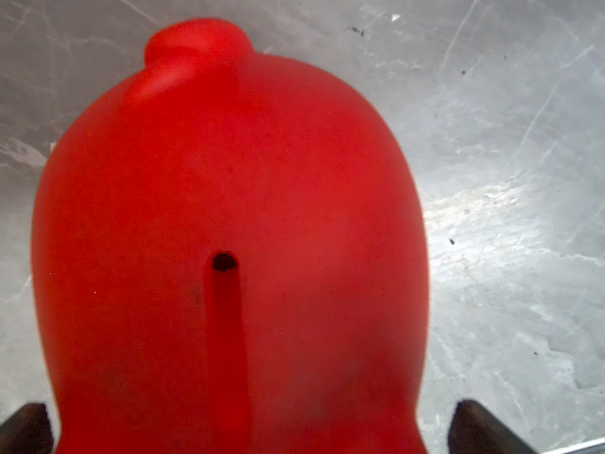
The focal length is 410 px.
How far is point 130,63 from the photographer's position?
143mm

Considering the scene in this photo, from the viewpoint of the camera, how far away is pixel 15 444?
0.077m

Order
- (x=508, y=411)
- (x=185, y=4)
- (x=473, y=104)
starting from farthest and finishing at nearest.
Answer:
1. (x=508, y=411)
2. (x=473, y=104)
3. (x=185, y=4)

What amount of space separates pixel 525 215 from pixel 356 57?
93mm

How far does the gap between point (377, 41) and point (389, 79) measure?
14 mm

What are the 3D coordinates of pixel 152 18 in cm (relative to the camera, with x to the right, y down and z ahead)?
(-5.5, -7.1, 13.9)

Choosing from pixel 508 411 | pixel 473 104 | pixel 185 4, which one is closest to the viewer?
pixel 185 4

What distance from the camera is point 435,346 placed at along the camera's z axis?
0.646ft

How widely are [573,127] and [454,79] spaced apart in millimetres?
52

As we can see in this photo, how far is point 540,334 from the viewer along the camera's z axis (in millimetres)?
201

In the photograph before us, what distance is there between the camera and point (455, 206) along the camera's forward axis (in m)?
0.177

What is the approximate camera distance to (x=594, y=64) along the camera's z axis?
0.165 m

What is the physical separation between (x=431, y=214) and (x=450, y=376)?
0.244 feet

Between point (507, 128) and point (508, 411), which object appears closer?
point (507, 128)

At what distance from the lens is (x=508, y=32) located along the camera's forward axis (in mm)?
157

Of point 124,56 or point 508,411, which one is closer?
point 124,56

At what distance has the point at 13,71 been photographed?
0.454 ft

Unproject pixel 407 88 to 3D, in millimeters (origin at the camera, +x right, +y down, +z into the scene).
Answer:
(38, -50, 159)

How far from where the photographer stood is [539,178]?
17.7 cm

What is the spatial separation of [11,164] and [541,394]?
249mm

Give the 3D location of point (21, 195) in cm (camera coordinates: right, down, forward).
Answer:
(-11.3, -1.2, 15.3)

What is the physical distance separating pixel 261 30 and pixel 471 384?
6.79 inches

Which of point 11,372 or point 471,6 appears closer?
point 471,6
